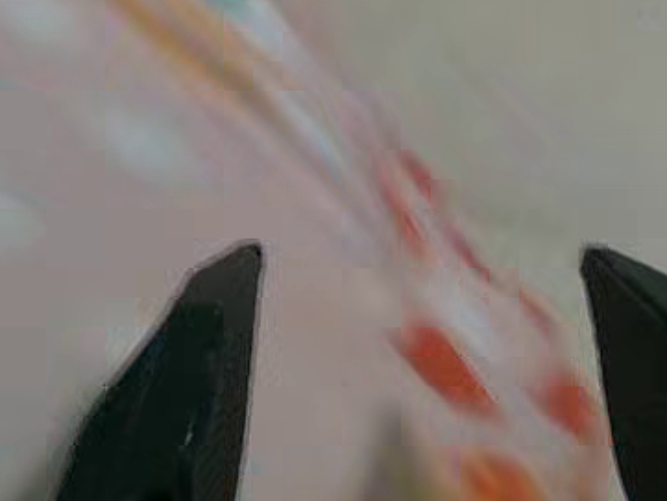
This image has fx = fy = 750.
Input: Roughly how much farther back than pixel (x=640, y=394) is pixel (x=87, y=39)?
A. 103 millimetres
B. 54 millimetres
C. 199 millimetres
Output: A.
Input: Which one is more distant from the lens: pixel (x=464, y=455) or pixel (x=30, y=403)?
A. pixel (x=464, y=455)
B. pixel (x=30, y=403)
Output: A.
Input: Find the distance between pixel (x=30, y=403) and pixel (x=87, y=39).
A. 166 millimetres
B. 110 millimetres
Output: B.
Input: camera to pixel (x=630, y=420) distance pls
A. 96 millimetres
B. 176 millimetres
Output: A.
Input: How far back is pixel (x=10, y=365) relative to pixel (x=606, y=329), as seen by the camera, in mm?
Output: 21 millimetres.
